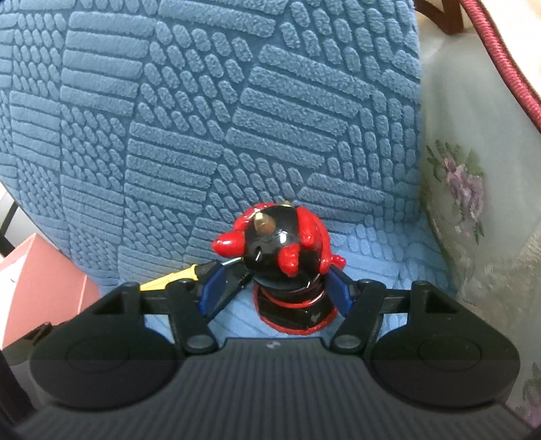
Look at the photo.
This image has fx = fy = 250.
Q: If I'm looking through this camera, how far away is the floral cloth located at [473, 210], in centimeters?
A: Somewhere near 11.4 centimeters.
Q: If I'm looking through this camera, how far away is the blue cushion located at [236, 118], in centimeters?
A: Somewhere near 13.8 centimeters.
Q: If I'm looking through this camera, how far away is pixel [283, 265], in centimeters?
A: Somewhere near 11.3 centimeters.
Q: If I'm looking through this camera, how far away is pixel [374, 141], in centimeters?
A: Somewhere near 14.5 centimeters.
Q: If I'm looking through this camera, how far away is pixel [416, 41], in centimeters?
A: Somewhere near 10.2 centimeters.
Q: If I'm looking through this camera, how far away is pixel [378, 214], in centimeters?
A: Somewhere near 18.8 centimeters.
